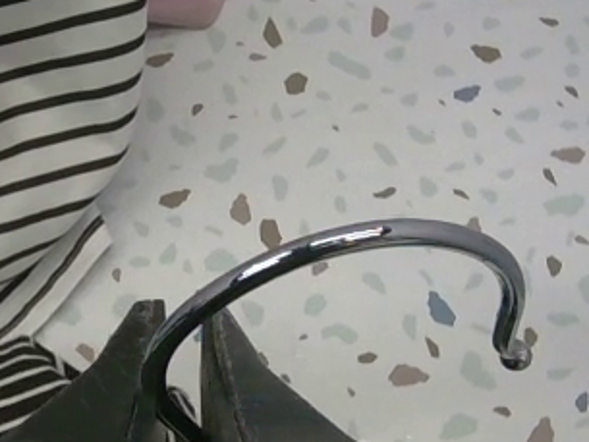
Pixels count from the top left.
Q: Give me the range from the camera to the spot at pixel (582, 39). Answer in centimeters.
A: about 54.4 centimeters
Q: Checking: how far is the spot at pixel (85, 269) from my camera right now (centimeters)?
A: about 41.0 centimeters
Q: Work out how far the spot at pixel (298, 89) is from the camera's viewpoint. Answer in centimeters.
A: about 49.9 centimeters
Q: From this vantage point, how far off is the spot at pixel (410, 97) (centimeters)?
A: about 50.5 centimeters
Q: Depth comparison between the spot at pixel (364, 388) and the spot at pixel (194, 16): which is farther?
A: the spot at pixel (194, 16)
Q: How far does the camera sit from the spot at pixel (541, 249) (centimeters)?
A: about 46.0 centimeters
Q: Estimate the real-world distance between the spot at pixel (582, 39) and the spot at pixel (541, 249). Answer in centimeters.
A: about 17.1 centimeters
